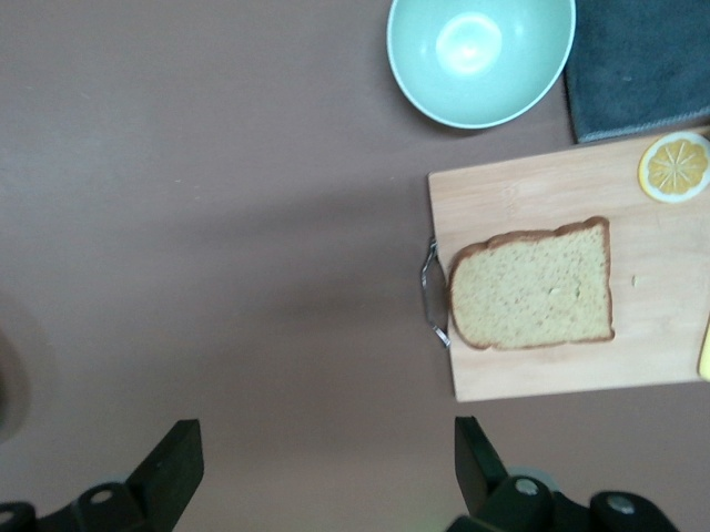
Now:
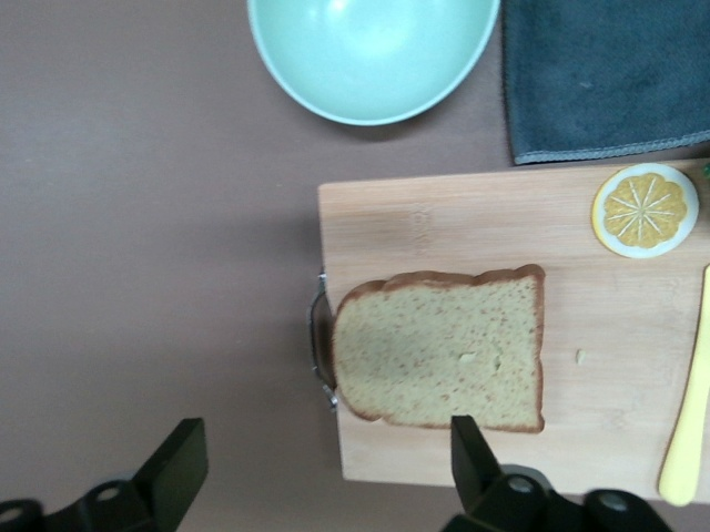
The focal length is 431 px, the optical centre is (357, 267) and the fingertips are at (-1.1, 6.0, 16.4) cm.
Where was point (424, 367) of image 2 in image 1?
[522, 302]
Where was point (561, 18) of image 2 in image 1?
[607, 31]
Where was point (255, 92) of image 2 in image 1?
[369, 107]
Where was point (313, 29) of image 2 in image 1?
[423, 61]
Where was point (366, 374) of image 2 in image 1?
[478, 313]
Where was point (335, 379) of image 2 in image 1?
[451, 323]
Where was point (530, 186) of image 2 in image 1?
[592, 158]
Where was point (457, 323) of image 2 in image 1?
[546, 266]
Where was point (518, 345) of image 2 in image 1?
[592, 277]
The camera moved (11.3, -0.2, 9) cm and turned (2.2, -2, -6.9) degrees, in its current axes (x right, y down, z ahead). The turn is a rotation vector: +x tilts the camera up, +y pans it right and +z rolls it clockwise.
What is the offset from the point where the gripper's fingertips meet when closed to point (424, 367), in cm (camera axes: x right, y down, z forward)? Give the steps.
Match in image 1: (522, 302)
Lens distortion: small
Corrected for the turn = (522, 302) rotated by (-2.2, 2, 6.9) degrees = (534, 340)
Disparity in x = 534 - 424 = 110 px
Pixels from centre = 534 - 357 = 177 px
Depth = (focal length * move right - pixels from centre * move ahead) / disparity = (431 * 11.3 - 177 * 9) / 110 = (4870.3 - 1593) / 110 = 3277.3 / 110 = 29.8 cm
Right of the camera = (x - centre x) * depth / focal length = (424 - 357) * 29.8 / 431 = 4.6 cm
Down from the camera = (y - centre y) * depth / focal length = (367 - 267) * 29.8 / 431 = 6.9 cm
Offset = (right, down, depth) - fingertips = (4.6, 6.9, 29.8) - (-1.1, 6.0, 16.4) = (5.7, 0.9, 13.4) cm
Between the fingers? no
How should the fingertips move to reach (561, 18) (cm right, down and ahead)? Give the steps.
Match in image 1: (607, 31)
Lens distortion: small
Corrected for the turn = (607, 31) rotated by (-2.2, 2, 6.9) degrees = (648, 80)
Disparity in x = 648 - 561 = 87 px
Pixels from centre = 648 - 357 = 291 px
Depth = (focal length * move right - pixels from centre * move ahead) / disparity = (431 * 11.3 - 291 * 9) / 87 = (4870.3 - 2619) / 87 = 2251.3 / 87 = 25.9 cm
Right of the camera ~ 12.5 cm
Down from the camera ~ -15.2 cm
Offset = (right, down, depth) - fingertips = (12.5, -15.2, 25.9) - (-1.1, 6.0, 16.4) = (13.6, -21.2, 9.5) cm
Between the fingers? no
